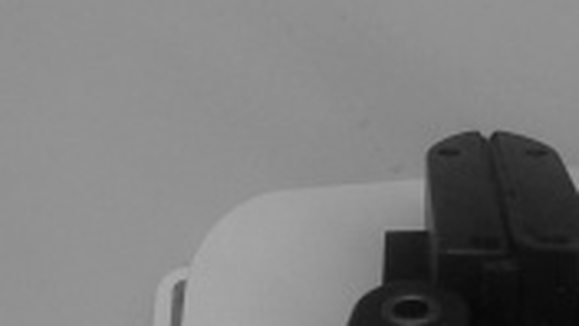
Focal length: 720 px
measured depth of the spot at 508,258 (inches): 2.9
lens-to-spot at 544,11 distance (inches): 6.9
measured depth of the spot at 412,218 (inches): 4.3
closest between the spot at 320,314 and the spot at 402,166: spot at 320,314
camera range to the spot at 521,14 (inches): 6.9
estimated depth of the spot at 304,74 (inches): 6.8
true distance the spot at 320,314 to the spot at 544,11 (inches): 4.2
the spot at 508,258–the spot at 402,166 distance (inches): 3.4
